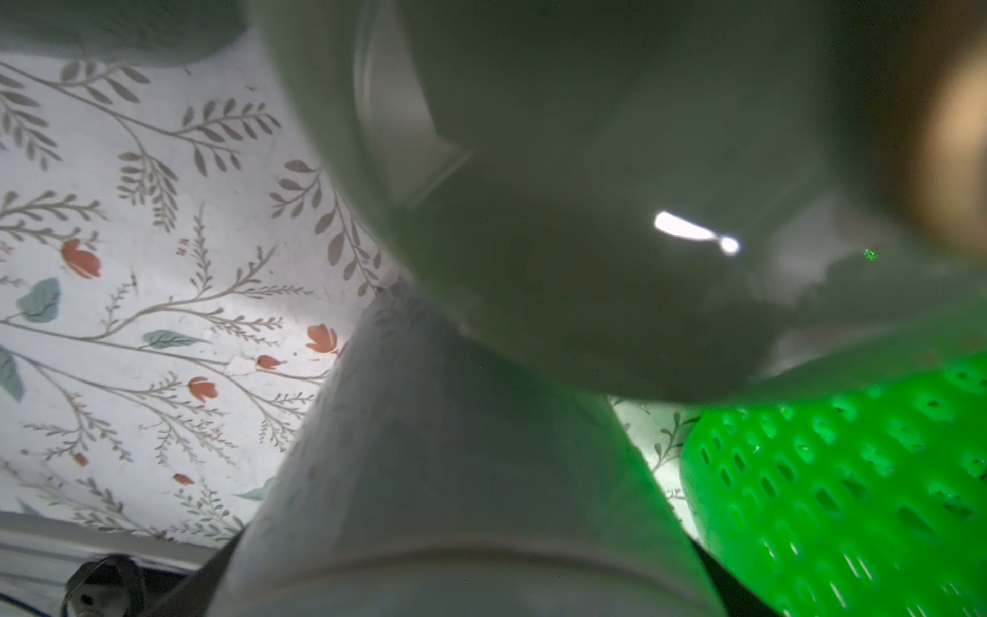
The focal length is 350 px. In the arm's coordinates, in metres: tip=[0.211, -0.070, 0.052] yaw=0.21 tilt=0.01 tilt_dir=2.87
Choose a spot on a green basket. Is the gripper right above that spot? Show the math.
Green basket: pixel (854, 480)
Spot straight below the gripper: (474, 379)
Gap right in the image: about 0.081 m
Gap up in the image: about 0.024 m (measured parallel to the ground, though from here the point appears below the landing spot)
Image right, in the arm's axes = (cos(yaw), sin(yaw)) = (cos(0.21), sin(0.21)) = (0.978, 0.208)
Image up, in the arm's axes = (-sin(yaw), cos(yaw)) = (-0.208, 0.978)
Move = gap right * image right + gap up * image up = 0.081 * (0.978, 0.208) + 0.024 * (-0.208, 0.978) = (0.074, 0.040) m
New position = tip + move = (0.211, -0.070) + (0.074, 0.040) = (0.285, -0.030) m
Distance to move = sqrt(0.074^2 + 0.040^2) = 0.084 m
Lined up (within 0.02 m)? 0.084 >= 0.02, so no
